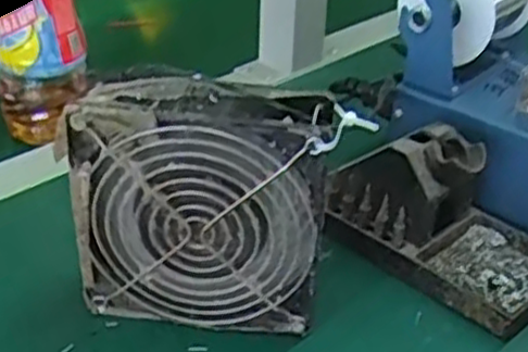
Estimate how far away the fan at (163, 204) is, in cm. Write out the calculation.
Edges: (57, 127), (333, 125)
Physical size ≈ 13.7 cm
Size in the image = √((333 - 57)² + (127 - 125)²) = 276 px
Focal length ≈ 800 px
Depth = focal length · physical size / size in the image = 800 · 13.7 / 276 = 39.7 cm
